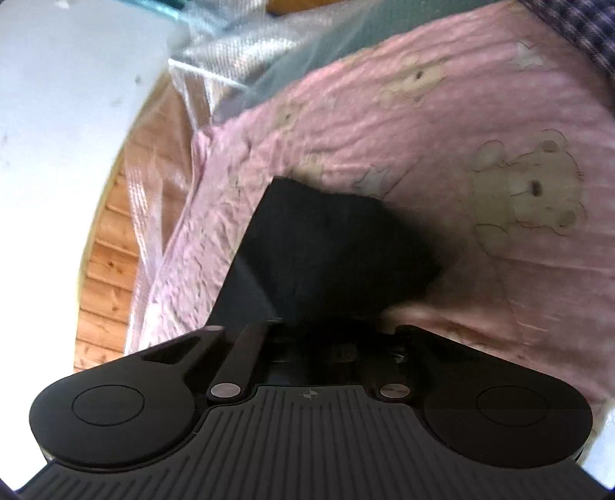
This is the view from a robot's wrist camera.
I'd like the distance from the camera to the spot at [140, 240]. 64.0 cm
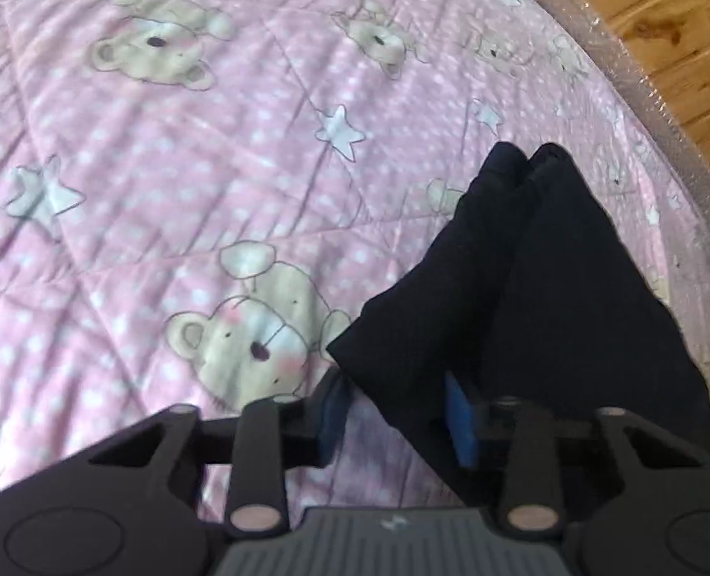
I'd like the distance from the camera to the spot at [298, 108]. 19.7 cm
